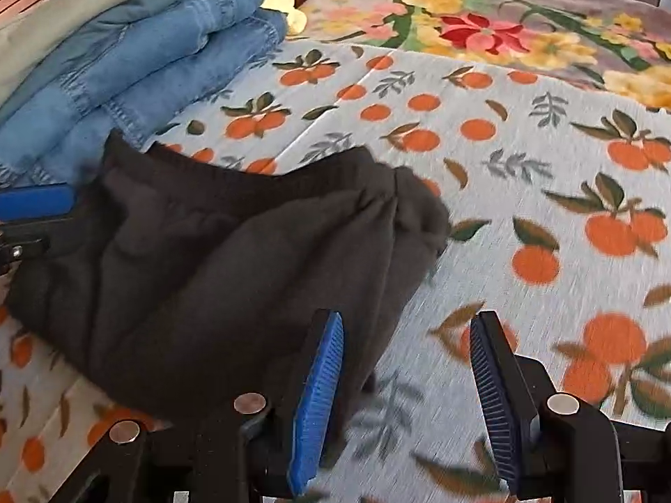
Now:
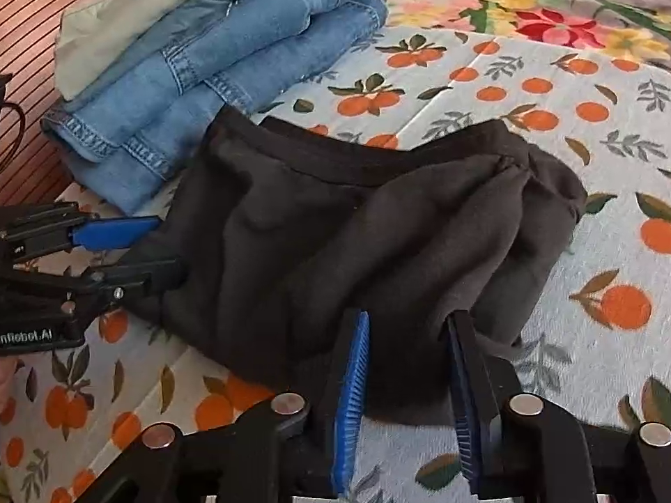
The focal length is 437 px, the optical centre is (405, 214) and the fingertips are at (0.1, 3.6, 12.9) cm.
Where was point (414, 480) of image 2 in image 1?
out of view
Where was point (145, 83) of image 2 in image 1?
[44, 112]
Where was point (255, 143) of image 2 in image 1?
[134, 173]
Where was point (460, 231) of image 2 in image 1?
[318, 268]
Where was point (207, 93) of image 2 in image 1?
[104, 118]
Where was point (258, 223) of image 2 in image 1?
[132, 255]
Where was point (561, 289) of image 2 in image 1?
[419, 324]
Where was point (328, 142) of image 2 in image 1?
[205, 169]
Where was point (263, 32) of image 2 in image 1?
[156, 55]
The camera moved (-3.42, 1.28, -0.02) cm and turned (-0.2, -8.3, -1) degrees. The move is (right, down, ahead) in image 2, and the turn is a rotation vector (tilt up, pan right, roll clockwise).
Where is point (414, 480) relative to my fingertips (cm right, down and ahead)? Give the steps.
Same point in image 1: out of view, so can't triangulate
Estimated depth: about 12.8 cm
Right of the camera: about 0.3 cm
Down from the camera: about 9.0 cm
Offset = (right, down, depth) - fingertips = (0.3, 9.0, 12.8) - (0.1, 3.6, 12.9) = (0.2, 5.4, -0.1) cm
Between the fingers? no
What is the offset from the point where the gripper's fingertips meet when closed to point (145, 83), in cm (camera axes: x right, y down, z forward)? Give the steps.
Same point in image 1: (44, 112)
Lens distortion: too large to triangulate
Estimated depth: about 23.0 cm
Right of the camera: about -16.4 cm
Down from the camera: about -8.2 cm
Offset = (right, down, depth) - fingertips = (-16.4, -8.2, 23.0) - (0.1, 3.6, 12.9) = (-16.5, -11.8, 10.1) cm
Between the fingers? no
